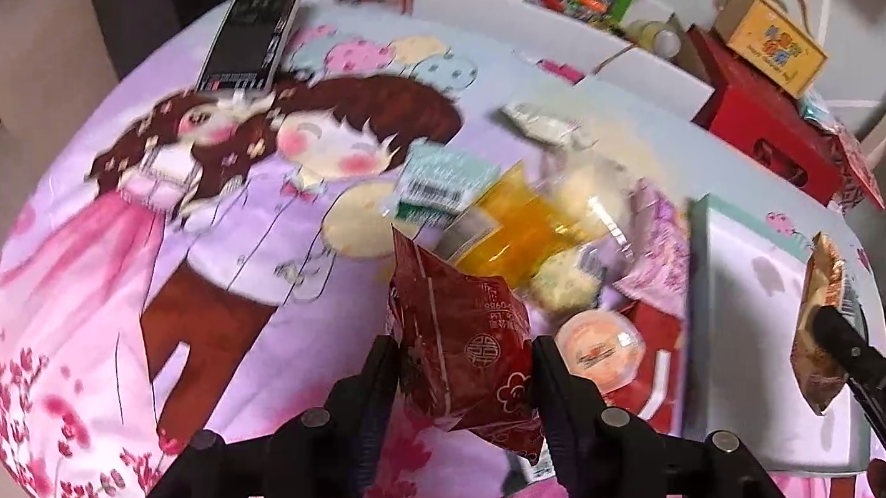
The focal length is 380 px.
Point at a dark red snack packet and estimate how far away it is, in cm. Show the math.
Location: (462, 344)
Edges: (404, 348), (530, 336)
Size in pixels = sqrt((530 - 404)**2 + (348 - 336)**2) = 127 px
Actual size ~ 3.8 cm
Depth = focal length * actual size / size in pixels = 380 * 3.8 / 127 = 11.4 cm
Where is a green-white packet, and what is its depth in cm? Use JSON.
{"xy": [444, 185], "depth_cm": 24.0}
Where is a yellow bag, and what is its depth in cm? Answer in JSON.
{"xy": [525, 231], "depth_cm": 19.8}
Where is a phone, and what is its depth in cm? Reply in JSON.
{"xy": [256, 32], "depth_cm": 28.7}
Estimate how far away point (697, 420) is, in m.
0.199
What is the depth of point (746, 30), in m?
0.452
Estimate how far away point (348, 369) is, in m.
0.198
